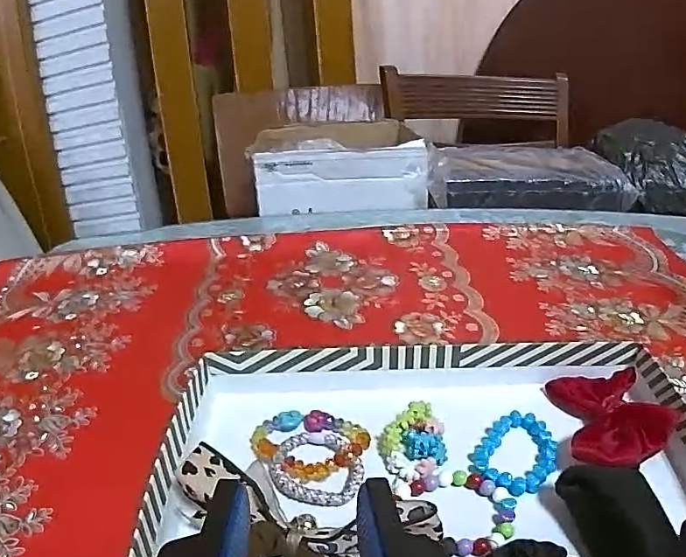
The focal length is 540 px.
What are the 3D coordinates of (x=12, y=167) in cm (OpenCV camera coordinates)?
(-75.3, -28.5, 106.5)

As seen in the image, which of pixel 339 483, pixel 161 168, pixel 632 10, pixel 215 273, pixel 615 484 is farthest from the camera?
pixel 161 168

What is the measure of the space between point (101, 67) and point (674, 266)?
1130 mm

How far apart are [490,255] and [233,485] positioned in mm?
519

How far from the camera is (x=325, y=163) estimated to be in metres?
0.766

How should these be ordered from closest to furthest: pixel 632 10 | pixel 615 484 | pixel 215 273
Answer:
pixel 615 484, pixel 215 273, pixel 632 10

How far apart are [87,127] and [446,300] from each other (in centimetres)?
97.7

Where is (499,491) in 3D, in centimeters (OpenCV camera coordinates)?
(9.2, 12.0, 28.5)

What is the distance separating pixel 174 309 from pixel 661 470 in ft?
1.457

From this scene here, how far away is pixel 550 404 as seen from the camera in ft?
1.177

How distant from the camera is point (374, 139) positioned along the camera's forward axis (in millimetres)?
952

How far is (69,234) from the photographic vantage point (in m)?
1.204

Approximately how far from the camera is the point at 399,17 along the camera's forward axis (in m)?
1.138

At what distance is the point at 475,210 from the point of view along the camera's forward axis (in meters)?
0.727

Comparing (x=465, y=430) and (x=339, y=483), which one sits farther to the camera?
(x=465, y=430)

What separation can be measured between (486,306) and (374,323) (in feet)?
0.359

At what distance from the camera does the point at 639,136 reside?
0.857 m

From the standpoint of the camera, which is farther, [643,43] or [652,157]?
[643,43]

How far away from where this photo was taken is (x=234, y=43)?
1.041 meters

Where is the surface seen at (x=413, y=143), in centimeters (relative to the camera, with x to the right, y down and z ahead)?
(10.2, -19.5, 75.6)

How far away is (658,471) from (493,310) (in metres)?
0.222

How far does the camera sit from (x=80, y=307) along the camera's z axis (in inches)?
20.65

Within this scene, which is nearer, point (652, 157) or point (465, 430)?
point (465, 430)
